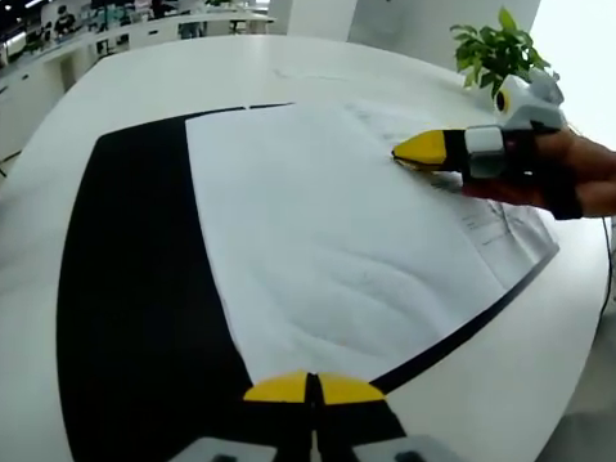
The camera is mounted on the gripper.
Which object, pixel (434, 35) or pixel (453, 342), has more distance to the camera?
Pixel (434, 35).
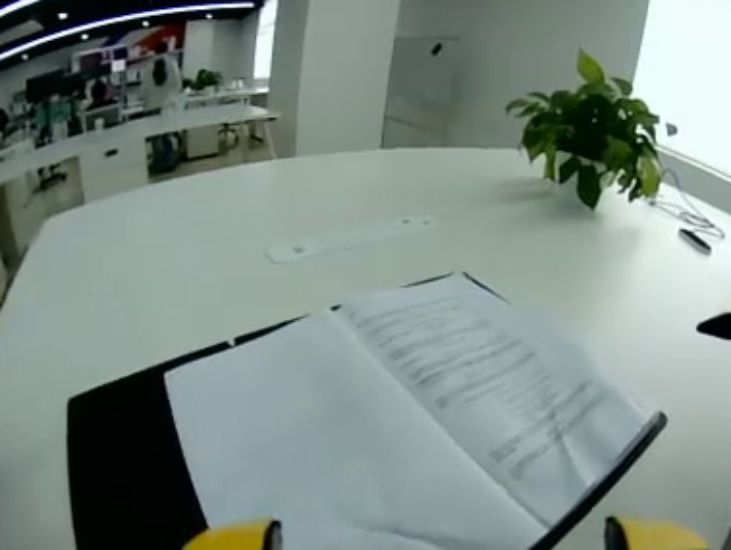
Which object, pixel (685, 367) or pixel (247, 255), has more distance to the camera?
Pixel (247, 255).
